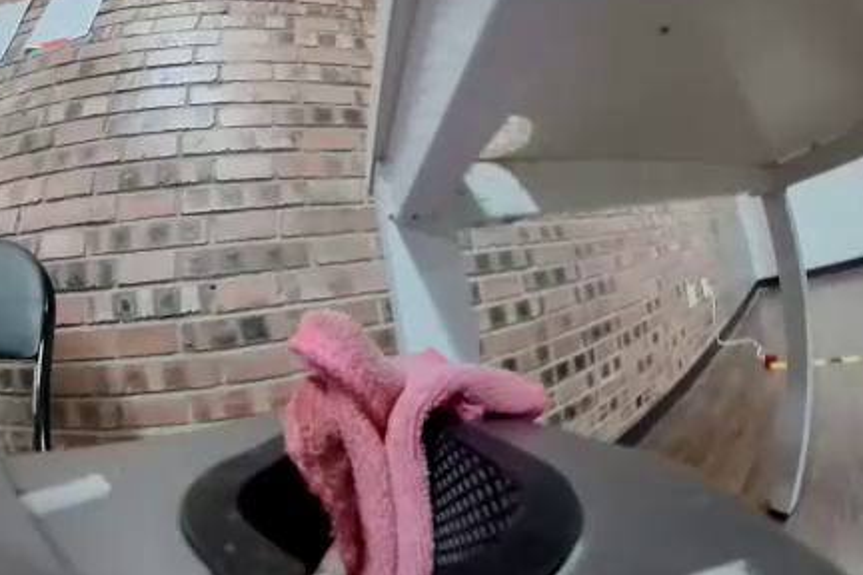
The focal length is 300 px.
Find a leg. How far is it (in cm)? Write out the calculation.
Location: (434, 314)
Edges: (389, 272), (462, 260)
Size in the image = √((462 − 389)² + (272 − 260)²) = 74 px
Physical size ≈ 5.1 cm
Distance = focal length × physical size ÷ size in the image = 300 × 5.1 ÷ 74 = 20.7 cm
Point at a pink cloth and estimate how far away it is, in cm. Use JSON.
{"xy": [376, 404], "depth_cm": 7.8}
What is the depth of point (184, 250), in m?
0.46
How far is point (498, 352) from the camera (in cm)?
62.0
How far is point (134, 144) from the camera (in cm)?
46.1
